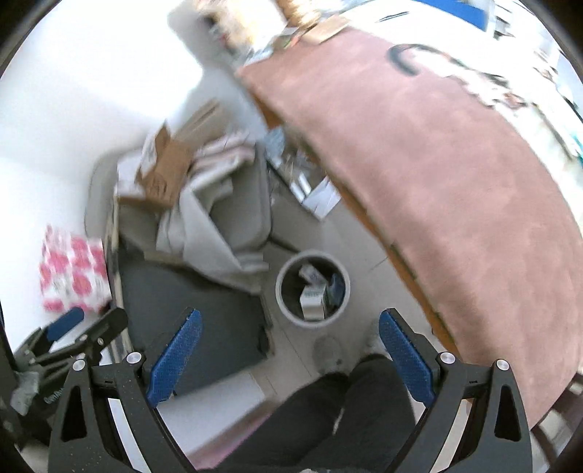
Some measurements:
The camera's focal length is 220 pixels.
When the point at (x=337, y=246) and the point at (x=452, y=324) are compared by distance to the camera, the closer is the point at (x=452, y=324).
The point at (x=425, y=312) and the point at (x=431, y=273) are 195 mm apart.
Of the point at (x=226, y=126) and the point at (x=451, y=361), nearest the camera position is the point at (x=451, y=361).
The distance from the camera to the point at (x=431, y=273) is 214 mm.
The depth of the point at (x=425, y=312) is 355 mm.
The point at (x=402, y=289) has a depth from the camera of 810 mm.
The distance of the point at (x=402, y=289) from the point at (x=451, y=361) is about 856 mm.
